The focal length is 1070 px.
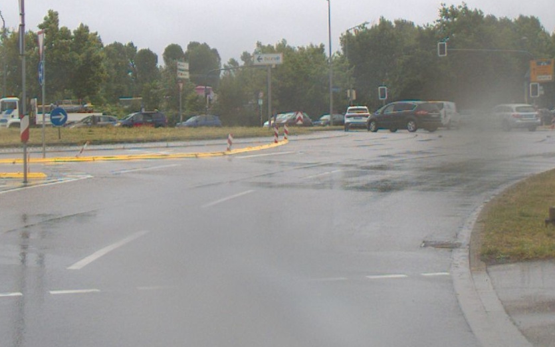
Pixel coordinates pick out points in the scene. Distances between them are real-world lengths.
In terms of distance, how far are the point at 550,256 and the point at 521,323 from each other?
304cm

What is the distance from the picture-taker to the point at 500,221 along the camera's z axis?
1321cm

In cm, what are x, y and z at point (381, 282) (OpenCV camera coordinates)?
(91, 90, 960)

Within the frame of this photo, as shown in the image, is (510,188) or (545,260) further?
(510,188)

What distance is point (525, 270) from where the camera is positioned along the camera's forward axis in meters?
10.3

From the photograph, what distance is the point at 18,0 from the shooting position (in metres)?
20.1

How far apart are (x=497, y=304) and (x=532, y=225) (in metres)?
4.33

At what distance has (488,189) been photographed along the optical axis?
15114 mm

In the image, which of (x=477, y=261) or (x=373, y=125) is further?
(x=373, y=125)

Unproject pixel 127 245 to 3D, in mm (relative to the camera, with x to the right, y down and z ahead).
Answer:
(-1641, 747, 11684)

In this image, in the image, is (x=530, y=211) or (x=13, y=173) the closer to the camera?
(x=530, y=211)

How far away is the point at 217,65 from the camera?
45.3m

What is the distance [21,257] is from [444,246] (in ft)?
34.9

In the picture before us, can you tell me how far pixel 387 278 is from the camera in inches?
381

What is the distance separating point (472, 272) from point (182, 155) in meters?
18.8

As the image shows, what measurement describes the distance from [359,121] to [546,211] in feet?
181

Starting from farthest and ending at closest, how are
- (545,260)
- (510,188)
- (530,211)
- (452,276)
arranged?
1. (510,188)
2. (530,211)
3. (545,260)
4. (452,276)

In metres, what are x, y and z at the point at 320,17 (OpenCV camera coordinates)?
(1.81, -6.32, 45.48)

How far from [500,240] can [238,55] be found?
113 ft

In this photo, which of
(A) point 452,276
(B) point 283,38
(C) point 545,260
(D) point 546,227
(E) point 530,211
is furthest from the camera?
(B) point 283,38

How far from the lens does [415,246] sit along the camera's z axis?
12.1 m

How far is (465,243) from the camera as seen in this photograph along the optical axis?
12387 mm

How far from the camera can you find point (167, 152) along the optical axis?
100ft
